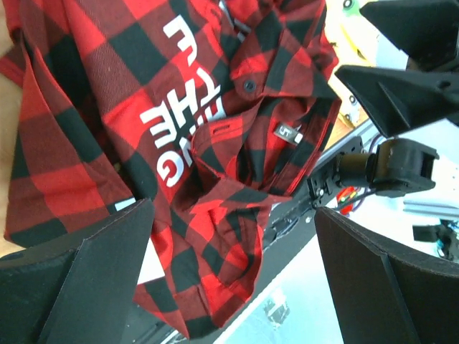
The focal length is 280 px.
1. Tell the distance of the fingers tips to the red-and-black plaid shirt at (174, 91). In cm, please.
about 13.1 cm
